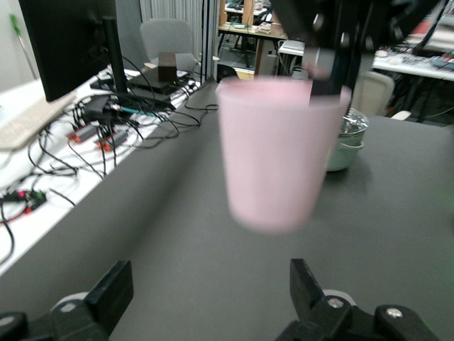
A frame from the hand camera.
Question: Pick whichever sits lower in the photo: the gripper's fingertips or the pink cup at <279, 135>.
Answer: the gripper's fingertips

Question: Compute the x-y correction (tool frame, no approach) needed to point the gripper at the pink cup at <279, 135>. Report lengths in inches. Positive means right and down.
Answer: [1.9, -3.4]

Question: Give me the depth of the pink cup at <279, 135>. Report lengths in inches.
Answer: 8.3

